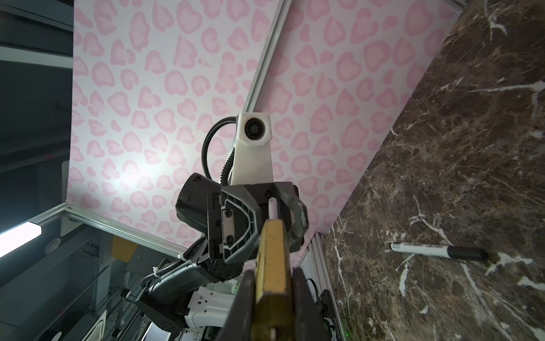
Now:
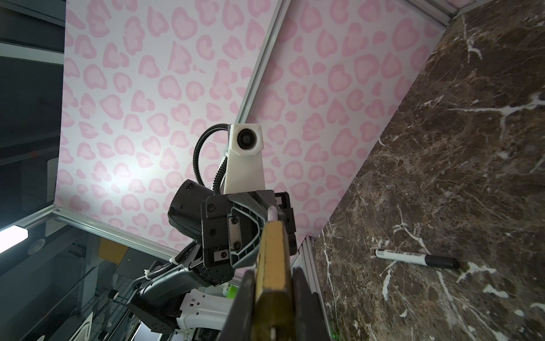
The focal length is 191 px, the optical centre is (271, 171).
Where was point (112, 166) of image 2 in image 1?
[121, 163]
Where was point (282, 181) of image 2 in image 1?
[290, 176]
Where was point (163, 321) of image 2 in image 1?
[172, 319]
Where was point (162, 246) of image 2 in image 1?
[170, 243]
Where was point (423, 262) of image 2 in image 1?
[445, 255]
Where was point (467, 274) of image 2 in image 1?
[498, 265]
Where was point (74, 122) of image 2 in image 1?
[84, 120]
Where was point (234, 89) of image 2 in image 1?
[239, 82]
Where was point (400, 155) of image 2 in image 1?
[416, 144]
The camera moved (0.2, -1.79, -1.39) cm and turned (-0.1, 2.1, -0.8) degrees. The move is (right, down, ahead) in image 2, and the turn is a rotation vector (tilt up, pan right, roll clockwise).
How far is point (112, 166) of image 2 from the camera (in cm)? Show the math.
Match in image 1: (121, 163)
Lens distortion: small
With the camera's turn undone = (121, 163) rotated by (0.1, -2.1, 0.8) degrees = (109, 160)
Disparity in y = 160 - 166 = -6 px, too small to triangulate
Depth ~ 67.3 cm
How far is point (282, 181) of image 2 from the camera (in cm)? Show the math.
Match in image 1: (290, 176)
Lens distortion: small
With the camera's turn undone = (290, 176) rotated by (0.1, -2.1, 0.8) degrees = (283, 176)
Disparity in y = 176 - 181 = -5 px, too small to triangulate
Depth ~ 68.3 cm
